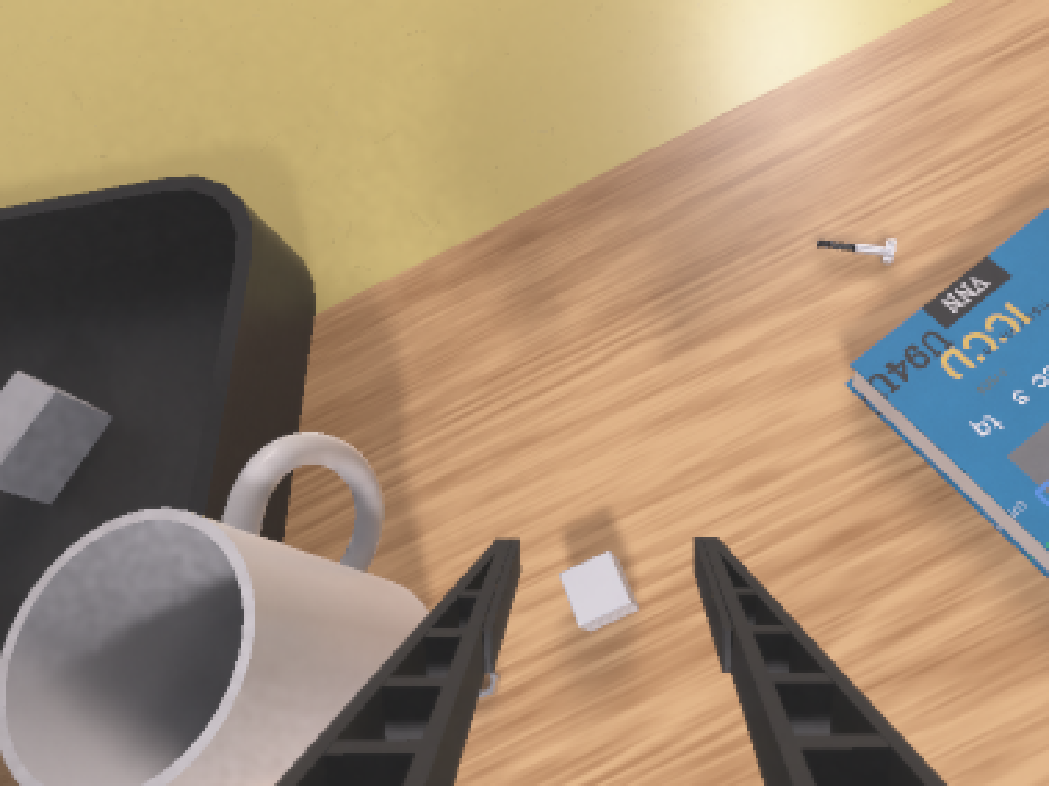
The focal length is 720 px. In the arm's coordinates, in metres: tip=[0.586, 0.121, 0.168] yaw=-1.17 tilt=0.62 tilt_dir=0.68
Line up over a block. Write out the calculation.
Block: pixel (599, 590)
Where the gripper would land if lowered vertically: (658, 605)
Error right in the picture ≈ -0.017 m
Error up in the picture ≈ 0.003 m
Picture right, in the arm's axes = (cos(yaw), sin(yaw)) = (cos(-1.17), sin(-1.17)) = (0.390, -0.921)
Picture up, in the arm's axes = (-sin(yaw), cos(yaw)) = (0.921, 0.390)
Move = error right × picture right + error up × picture up = -0.017 × (0.390, -0.921) + 0.003 × (0.921, 0.390) = (-0.004, 0.017) m
New position = tip + move = (0.586, 0.121) + (-0.004, 0.017) = (0.582, 0.138) m
Distance to move = √((-0.004)² + 0.017²) = 0.017 m
Lined up to begin with (within 0.02 m)? 0.017 < 0.02, so yes
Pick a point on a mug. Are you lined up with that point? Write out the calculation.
Mug: pixel (170, 646)
Where the gripper would land if lowered vertically: (658, 605)
Error right in the picture ≈ -0.146 m
Error up in the picture ≈ -0.015 m
Picture right, in the arm's axes = (cos(yaw), sin(yaw)) = (cos(-1.17), sin(-1.17)) = (0.390, -0.921)
Picture up, in the arm's axes = (-sin(yaw), cos(yaw)) = (0.921, 0.390)
Move = error right × picture right + error up × picture up = -0.146 × (0.390, -0.921) + (-0.015) × (0.921, 0.390) = (-0.071, 0.129) m
New position = tip + move = (0.586, 0.121) + (-0.071, 0.129) = (0.515, 0.250) m
Distance to move = √((-0.071)² + 0.129²) = 0.147 m
Lined up (within 0.02 m)? 0.147 ≥ 0.02, so no
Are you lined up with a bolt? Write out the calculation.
Bolt: pixel (862, 247)
Where the gripper would land if lowered vertically: (658, 605)
Error right in the picture ≈ 0.087 m
Error up in the picture ≈ 0.135 m
Picture right, in the arm's axes = (cos(yaw), sin(yaw)) = (cos(-1.17), sin(-1.17)) = (0.390, -0.921)
Picture up, in the arm's axes = (-sin(yaw), cos(yaw)) = (0.921, 0.390)
Move = error right × picture right + error up × picture up = 0.087 × (0.390, -0.921) + 0.135 × (0.921, 0.390) = (0.158, -0.027) m
New position = tip + move = (0.586, 0.121) + (0.158, -0.027) = (0.744, 0.094) m
Distance to move = √(0.158² + (-0.027)²) = 0.160 m
Lined up (within 0.02 m)? 0.160 ≥ 0.02, so no
